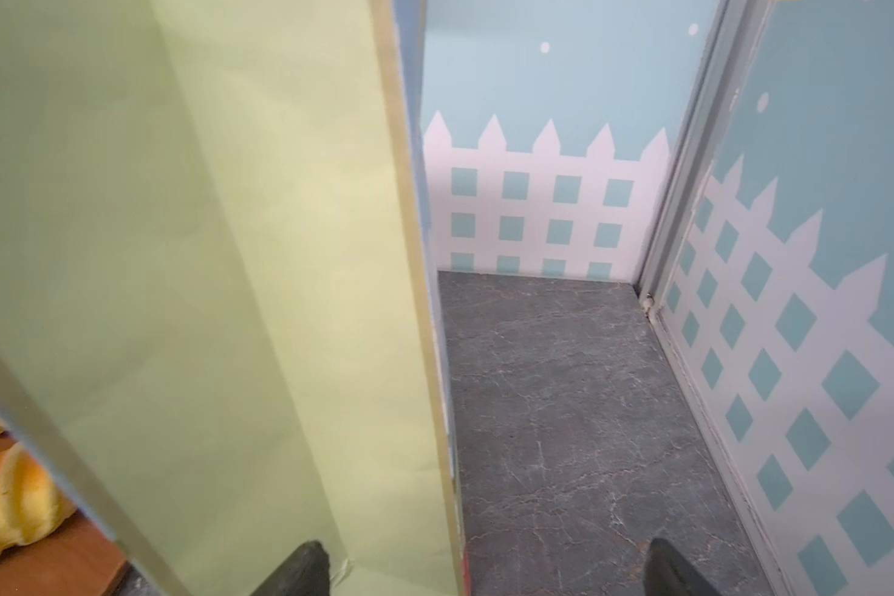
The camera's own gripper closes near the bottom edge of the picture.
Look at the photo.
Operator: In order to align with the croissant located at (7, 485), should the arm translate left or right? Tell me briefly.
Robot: From what I can see, left.
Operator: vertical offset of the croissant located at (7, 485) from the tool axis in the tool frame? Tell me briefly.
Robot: It's 7.8 centimeters down.
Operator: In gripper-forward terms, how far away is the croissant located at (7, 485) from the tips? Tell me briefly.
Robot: The croissant located at (7, 485): 10.3 centimeters.
